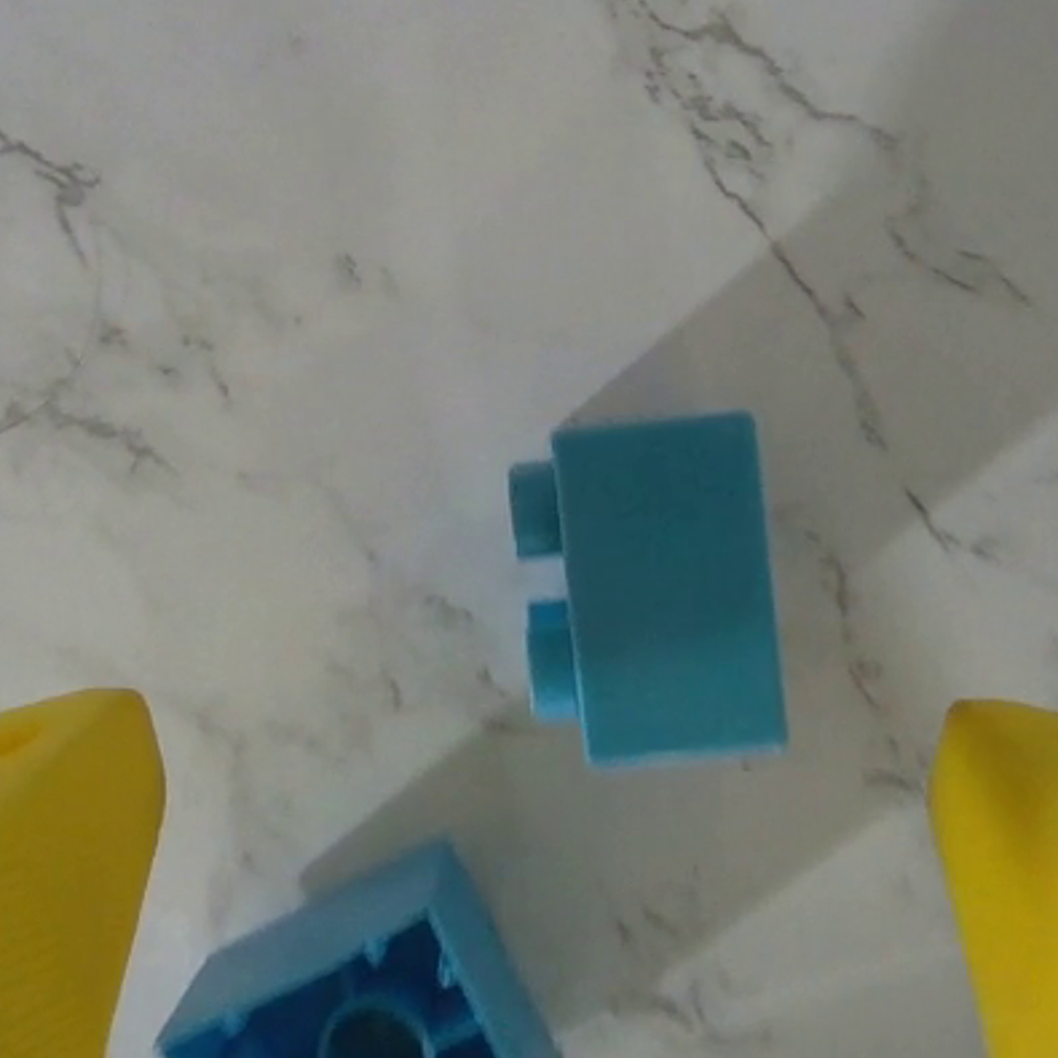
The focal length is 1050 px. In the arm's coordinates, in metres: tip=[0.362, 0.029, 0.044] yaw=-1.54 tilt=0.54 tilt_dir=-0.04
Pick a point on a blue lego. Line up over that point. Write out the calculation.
Blue lego: at (660, 654)
Going straight down, the gripper lands at: (542, 734)
Gap right in the picture ≈ 0.010 m
Gap up in the picture ≈ 0.009 m
Picture right, in the arm's axes = (cos(yaw), sin(yaw)) = (cos(-1.54), sin(-1.54)) = (0.031, -1.000)
Picture up, in the arm's axes = (-sin(yaw), cos(yaw)) = (1.000, 0.031)
Move = gap right × picture right + gap up × picture up = 0.010 × (0.031, -1.000) + 0.009 × (1.000, 0.031) = (0.009, -0.010) m
Goal = tip + move = (0.362, 0.029) + (0.009, -0.010) = (0.371, 0.019) m
Distance to move = √(0.009² + (-0.010)²) = 0.013 m
Lined up before the move (within 0.02 m)? 0.013 < 0.02, so yes
